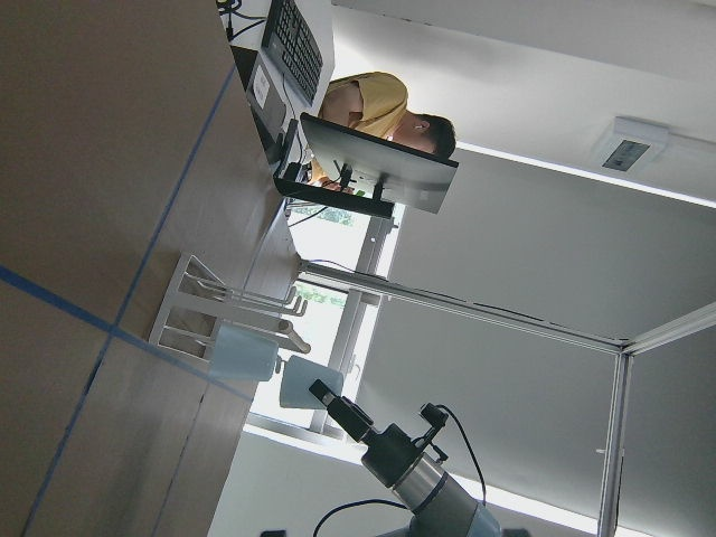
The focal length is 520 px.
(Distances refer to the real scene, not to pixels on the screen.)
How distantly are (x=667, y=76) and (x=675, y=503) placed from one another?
1.918m

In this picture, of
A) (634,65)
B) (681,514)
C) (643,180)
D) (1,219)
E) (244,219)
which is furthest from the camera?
(643,180)

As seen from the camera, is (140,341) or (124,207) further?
(140,341)

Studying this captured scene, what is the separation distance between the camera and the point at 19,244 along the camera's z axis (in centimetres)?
42.2

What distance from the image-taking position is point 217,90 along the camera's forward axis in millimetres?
700

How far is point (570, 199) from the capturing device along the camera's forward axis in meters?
2.873

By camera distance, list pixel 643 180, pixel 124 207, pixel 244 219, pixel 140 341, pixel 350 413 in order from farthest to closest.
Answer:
pixel 643 180 → pixel 244 219 → pixel 350 413 → pixel 140 341 → pixel 124 207

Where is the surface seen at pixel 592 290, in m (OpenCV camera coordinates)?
(1.237, 0.100, 2.754)

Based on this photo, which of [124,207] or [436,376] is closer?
[124,207]

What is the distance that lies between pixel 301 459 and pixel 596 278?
1.779 metres

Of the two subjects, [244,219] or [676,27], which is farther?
[676,27]

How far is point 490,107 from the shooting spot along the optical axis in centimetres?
260.2

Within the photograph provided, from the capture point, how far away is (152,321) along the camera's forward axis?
687 millimetres

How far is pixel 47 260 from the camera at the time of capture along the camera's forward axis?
1.511 feet

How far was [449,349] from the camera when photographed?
2636 millimetres

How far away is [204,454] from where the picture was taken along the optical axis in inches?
41.45

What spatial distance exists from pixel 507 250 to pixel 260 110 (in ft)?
6.932

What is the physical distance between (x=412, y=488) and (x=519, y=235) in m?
2.347

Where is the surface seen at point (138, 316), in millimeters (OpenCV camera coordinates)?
(-273, 55, 645)

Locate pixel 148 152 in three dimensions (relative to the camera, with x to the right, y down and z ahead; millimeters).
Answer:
(-232, -131, 575)

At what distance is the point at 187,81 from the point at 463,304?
987mm

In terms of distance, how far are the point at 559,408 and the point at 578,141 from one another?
1.349 meters

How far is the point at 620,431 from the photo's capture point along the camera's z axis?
1.280 meters
